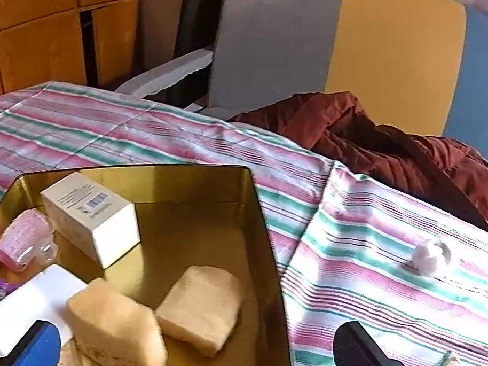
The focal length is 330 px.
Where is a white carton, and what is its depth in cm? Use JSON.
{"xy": [91, 216], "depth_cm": 29.3}
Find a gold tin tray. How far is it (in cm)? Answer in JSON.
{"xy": [202, 231], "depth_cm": 35.0}
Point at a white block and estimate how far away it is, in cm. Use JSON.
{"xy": [22, 315], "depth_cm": 21.5}
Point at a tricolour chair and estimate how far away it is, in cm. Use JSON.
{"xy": [385, 45], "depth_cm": 70.1}
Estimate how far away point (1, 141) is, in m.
0.528
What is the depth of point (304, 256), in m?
0.327
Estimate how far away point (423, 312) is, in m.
0.273
